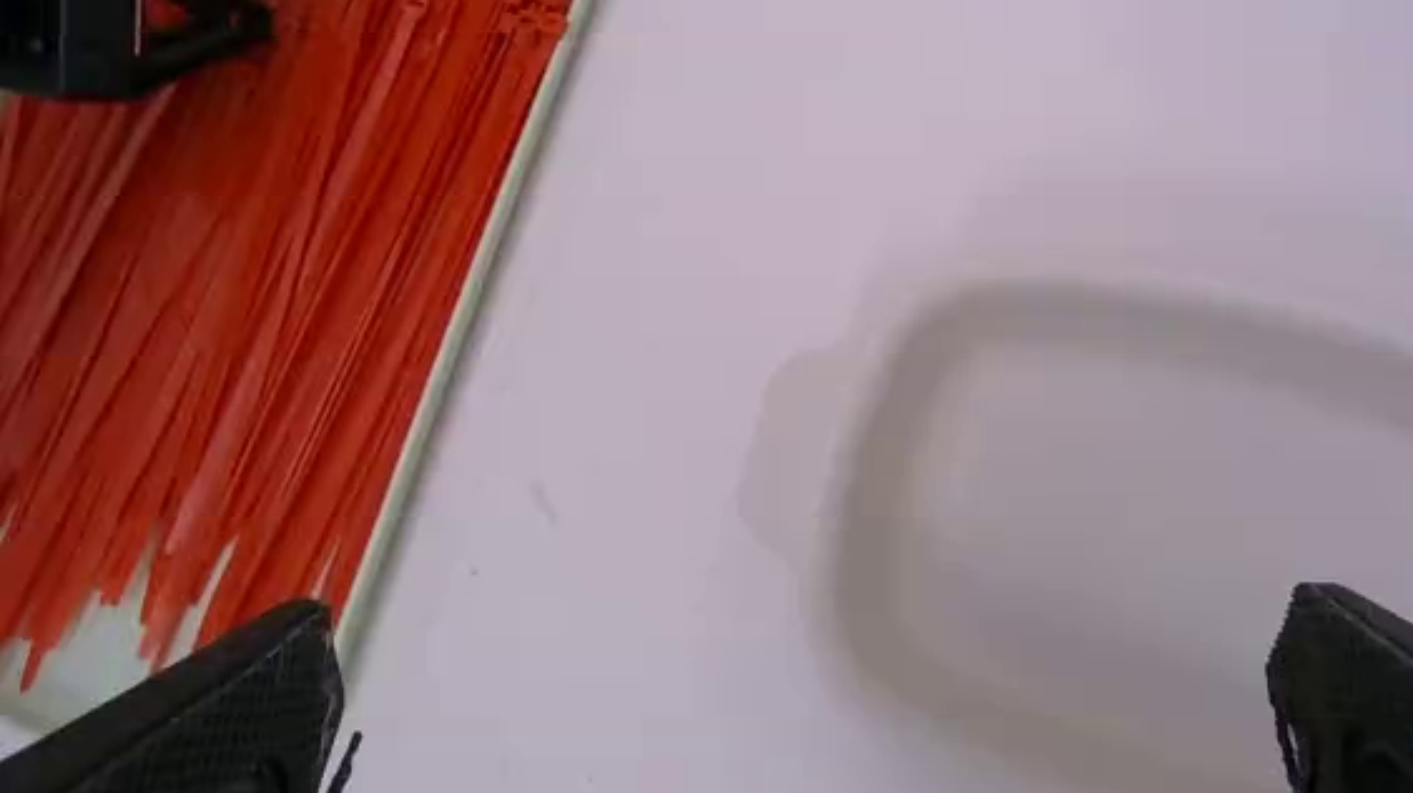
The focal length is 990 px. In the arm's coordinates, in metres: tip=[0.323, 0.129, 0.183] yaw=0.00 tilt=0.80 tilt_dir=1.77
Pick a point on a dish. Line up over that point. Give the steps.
Dish: at (1180, 530)
Spot straight below the gripper: (961, 627)
Offset right in the image ≈ 0.066 m
Offset up in the image ≈ 0.027 m
Image right, in the arm's axes = (cos(yaw), sin(yaw)) = (cos(0.00), sin(0.00)) = (1.000, 0.000)
Image up, in the arm's axes = (-sin(yaw), cos(yaw)) = (0.000, 1.000)
Move = offset right * image right + offset up * image up = 0.066 * (1.000, 0.000) + 0.027 * (0.000, 1.000) = (0.066, 0.027) m
Goal = tip + move = (0.323, 0.129) + (0.066, 0.027) = (0.389, 0.156) m
Distance to move = sqrt(0.066^2 + 0.027^2) = 0.071 m
Lined up before the move (within 0.02 m)? 0.071 >= 0.02, so no
